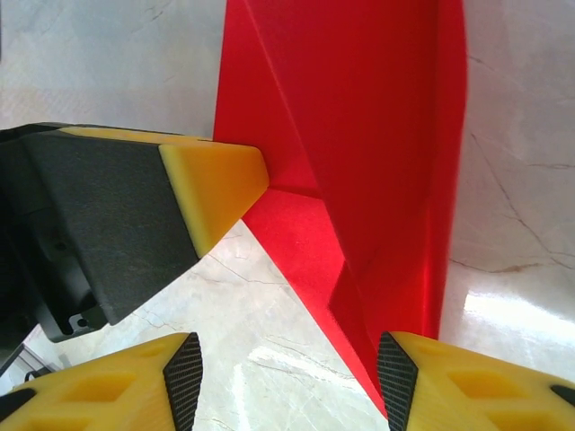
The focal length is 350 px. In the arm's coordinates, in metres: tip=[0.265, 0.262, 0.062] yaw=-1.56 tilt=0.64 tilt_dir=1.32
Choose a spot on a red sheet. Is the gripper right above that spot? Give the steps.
Red sheet: pixel (346, 89)
Where the gripper would land: (369, 275)
Error right in the picture ≈ 0.001 m
Error up in the picture ≈ 0.065 m
Picture right, in the arm's axes = (cos(yaw), sin(yaw)) = (cos(-1.56), sin(-1.56)) = (0.011, -1.000)
Picture up, in the arm's axes = (-sin(yaw), cos(yaw)) = (1.000, 0.011)
Move = error right × picture right + error up × picture up = 0.001 × (0.011, -1.000) + 0.065 × (1.000, 0.011) = (0.065, 0.000) m
Goal = tip + move = (0.265, 0.262) + (0.065, 0.000) = (0.330, 0.262) m
Length of the move = √(0.065² + 0.000²) = 0.065 m
Lined up (within 0.02 m)? 0.065 ≥ 0.02, so no
